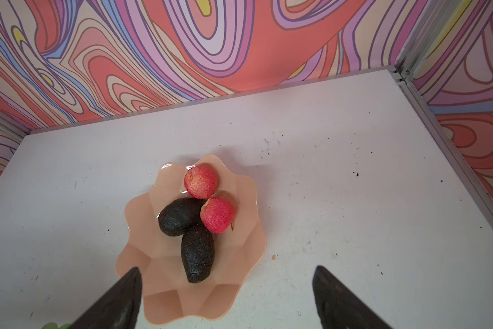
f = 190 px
The fruit bowl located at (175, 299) on the left side of the tool?
1: Yes 2: No
1
Give the along-axis distance from the fingertip plane to the fruit bowl.
1: 11.2 cm 2: 18.2 cm
1
To aim the TCP right at the fruit bowl, is that up or down in the image?
1: down 2: up
1
